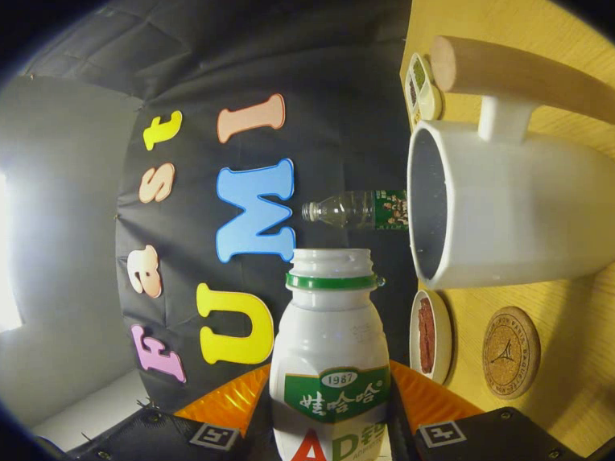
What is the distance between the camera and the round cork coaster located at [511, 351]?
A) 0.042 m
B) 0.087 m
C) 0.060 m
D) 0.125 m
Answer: D
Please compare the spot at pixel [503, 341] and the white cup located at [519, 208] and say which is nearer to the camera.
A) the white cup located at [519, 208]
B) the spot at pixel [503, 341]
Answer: A
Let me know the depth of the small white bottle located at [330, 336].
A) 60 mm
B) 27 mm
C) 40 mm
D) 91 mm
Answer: D
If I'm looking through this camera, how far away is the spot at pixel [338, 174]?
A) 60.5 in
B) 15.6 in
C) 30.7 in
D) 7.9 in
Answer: C
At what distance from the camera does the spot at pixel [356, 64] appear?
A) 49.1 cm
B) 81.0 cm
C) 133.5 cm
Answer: B
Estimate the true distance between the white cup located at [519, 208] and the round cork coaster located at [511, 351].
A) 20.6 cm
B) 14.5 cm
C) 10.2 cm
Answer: B
